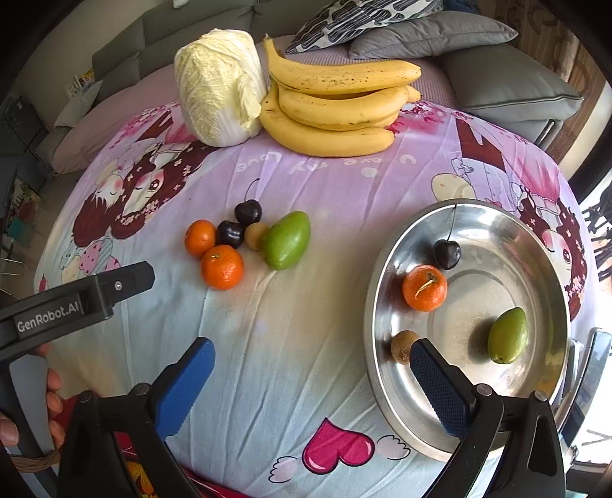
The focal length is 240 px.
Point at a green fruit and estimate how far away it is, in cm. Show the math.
Pixel: (285, 241)
Edge pixels: (265, 260), (310, 223)
Span in pixels = sqrt((310 - 265)**2 + (260 - 223)**2) = 58 px
Physical span ~ 5.0 cm
Depth = focal length * physical span / span in pixels = 240 * 5.0 / 58 = 20.7 cm
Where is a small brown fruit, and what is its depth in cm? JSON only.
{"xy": [402, 341], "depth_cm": 16.2}
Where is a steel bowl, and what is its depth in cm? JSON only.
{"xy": [504, 268], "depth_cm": 18.7}
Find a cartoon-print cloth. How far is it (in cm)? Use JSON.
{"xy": [285, 417], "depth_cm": 16.1}
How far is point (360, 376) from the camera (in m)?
0.170
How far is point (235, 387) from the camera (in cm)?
17.4
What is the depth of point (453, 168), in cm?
23.7
